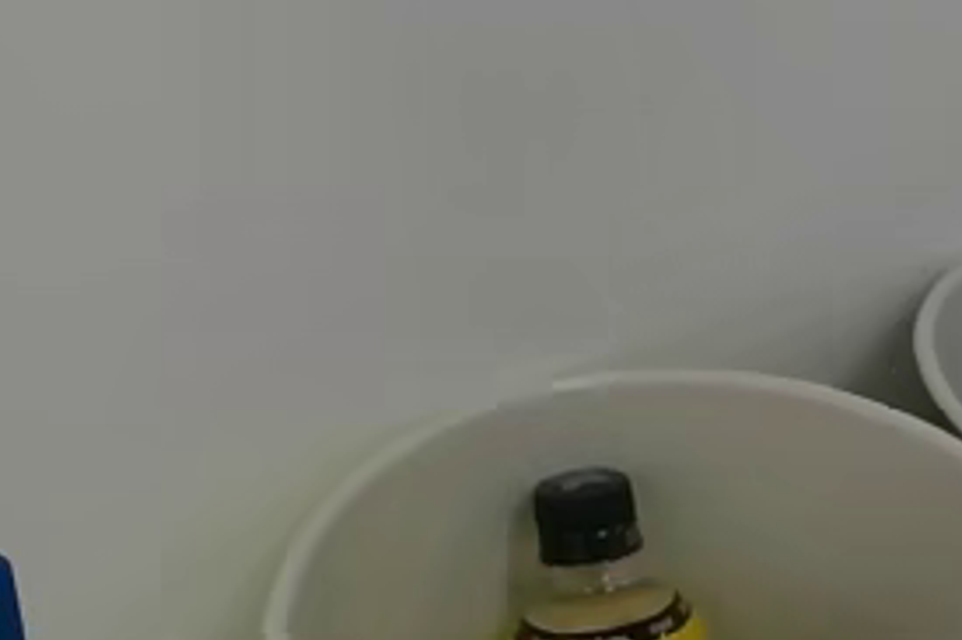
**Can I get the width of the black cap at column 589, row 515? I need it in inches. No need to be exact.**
Maybe 1 in.

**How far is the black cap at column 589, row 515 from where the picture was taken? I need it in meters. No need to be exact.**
I'd estimate 0.40 m.

